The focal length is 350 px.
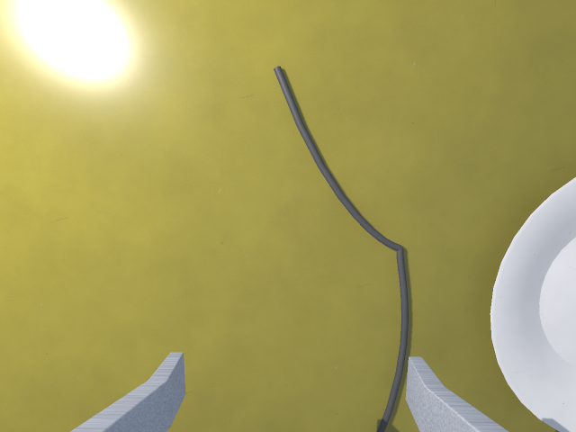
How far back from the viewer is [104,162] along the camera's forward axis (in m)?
0.262

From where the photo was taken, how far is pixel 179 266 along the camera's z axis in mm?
272

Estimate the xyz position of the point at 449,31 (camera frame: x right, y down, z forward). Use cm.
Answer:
(11.5, -13.0, 25.1)

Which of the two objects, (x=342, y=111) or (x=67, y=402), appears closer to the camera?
(x=342, y=111)

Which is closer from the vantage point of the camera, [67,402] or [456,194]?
[456,194]

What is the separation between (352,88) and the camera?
0.838 feet

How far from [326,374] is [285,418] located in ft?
0.163

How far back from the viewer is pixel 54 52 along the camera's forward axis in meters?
0.252

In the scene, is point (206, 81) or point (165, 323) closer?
point (206, 81)

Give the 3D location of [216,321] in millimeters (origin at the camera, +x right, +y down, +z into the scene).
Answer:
(-56, 83, 278)

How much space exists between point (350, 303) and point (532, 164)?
17.1cm

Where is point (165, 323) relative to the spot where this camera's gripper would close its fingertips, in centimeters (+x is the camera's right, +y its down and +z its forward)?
(-9.9, 1.4, 12.2)

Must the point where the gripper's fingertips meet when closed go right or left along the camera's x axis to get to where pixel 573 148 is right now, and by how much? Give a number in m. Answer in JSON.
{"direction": "right", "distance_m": 0.208}

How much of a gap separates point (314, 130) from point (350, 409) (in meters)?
0.224

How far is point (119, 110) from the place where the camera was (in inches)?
10.12

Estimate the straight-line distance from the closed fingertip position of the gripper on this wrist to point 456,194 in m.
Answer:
0.186

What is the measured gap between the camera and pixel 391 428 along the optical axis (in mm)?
289

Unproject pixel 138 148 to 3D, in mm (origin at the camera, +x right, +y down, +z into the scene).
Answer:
(-110, -49, 261)

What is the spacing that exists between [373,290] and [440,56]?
0.178 metres

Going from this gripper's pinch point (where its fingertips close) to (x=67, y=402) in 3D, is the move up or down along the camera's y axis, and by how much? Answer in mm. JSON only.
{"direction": "down", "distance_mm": 80}

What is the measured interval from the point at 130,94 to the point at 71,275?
0.145 m

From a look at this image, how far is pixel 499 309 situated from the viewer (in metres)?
0.257

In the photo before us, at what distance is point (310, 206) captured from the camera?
0.266m

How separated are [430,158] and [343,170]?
0.065 m

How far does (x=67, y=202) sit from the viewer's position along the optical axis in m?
0.265
